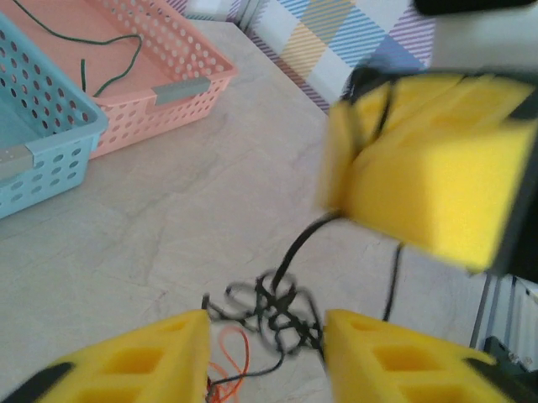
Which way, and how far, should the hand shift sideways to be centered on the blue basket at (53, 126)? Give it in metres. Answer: Something like 0.19 m to the left.
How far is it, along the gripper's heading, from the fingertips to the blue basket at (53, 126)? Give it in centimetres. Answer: Roughly 22 cm.
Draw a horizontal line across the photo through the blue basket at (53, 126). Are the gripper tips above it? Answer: No.
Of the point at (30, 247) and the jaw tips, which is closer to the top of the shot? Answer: The point at (30, 247) is closer to the top edge than the jaw tips.
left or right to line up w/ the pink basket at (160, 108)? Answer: I'd say left.
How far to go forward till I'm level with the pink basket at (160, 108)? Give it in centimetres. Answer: Estimated 28 cm.
